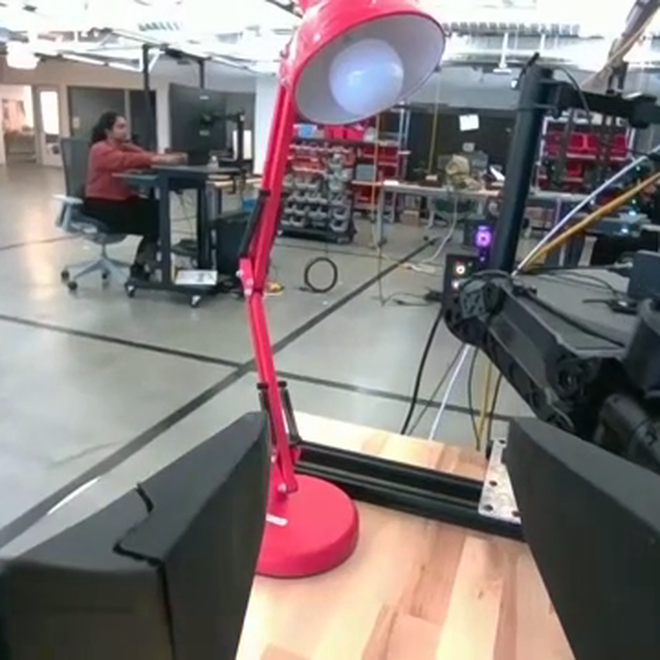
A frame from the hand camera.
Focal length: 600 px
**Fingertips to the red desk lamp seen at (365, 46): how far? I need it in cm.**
39.6 cm

